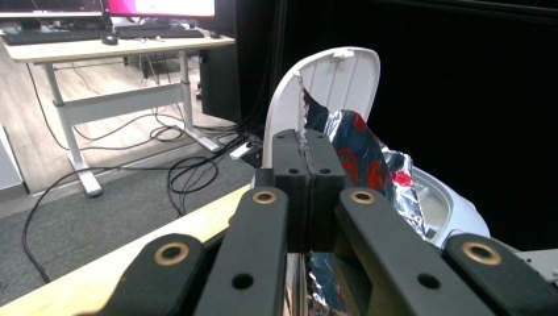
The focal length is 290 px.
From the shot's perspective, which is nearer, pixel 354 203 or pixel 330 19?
pixel 354 203

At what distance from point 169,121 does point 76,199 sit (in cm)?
95.9

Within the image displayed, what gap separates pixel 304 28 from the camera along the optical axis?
1378mm

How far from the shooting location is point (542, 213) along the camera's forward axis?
0.902 m

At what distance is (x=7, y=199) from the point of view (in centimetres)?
137.3

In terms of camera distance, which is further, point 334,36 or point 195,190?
point 195,190

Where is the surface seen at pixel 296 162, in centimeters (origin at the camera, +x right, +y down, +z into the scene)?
(0.6, 0.1, 9.3)

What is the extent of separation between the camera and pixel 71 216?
1.355 m

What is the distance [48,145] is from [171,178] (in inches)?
34.89

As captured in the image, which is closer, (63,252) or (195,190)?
(63,252)

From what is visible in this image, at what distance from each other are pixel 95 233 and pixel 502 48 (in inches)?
67.14

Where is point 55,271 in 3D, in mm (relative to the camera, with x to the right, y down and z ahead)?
(-878, 447, 1114)

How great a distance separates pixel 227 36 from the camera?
166.3 centimetres

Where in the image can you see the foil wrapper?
[367, 161]

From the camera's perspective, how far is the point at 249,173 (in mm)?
1786

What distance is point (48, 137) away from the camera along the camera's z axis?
1889 mm

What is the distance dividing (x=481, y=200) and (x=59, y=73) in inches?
144.87

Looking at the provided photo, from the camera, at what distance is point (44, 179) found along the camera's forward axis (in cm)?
153.7
